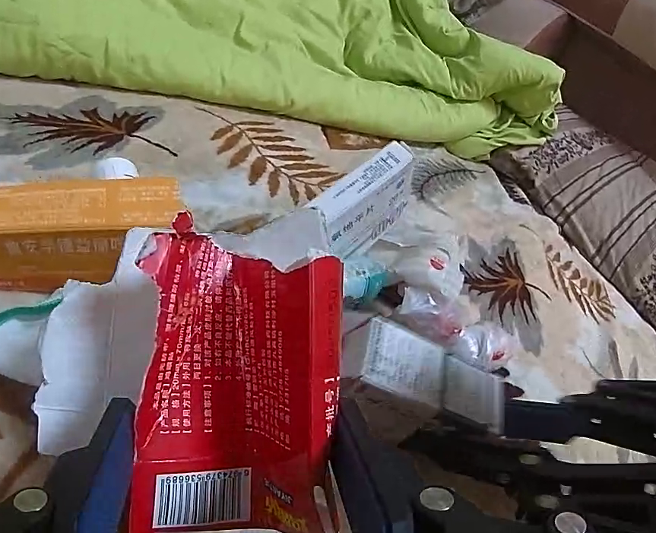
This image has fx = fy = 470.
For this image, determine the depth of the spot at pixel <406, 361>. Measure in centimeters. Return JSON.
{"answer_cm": 19.3}

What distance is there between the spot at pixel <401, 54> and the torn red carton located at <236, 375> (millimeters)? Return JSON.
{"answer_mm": 592}

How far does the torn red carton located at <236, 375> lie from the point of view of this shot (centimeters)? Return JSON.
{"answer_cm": 11.6}

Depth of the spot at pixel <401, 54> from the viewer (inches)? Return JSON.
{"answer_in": 23.5}

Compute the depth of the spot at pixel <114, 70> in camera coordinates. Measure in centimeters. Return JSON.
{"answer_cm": 37.1}

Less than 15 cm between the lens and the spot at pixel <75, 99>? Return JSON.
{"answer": false}

